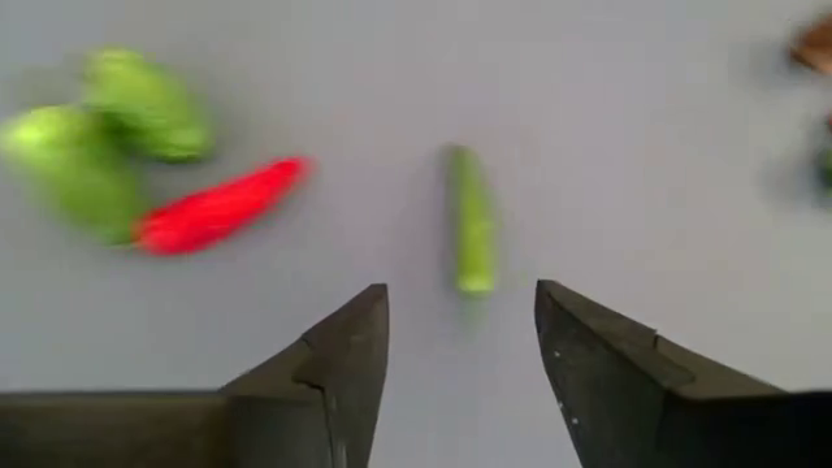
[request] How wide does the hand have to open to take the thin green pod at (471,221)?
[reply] About 1.5 centimetres.
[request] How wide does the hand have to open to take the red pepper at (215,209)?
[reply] About 1.5 centimetres.
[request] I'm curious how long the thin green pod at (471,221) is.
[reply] Around 5.6 centimetres long.
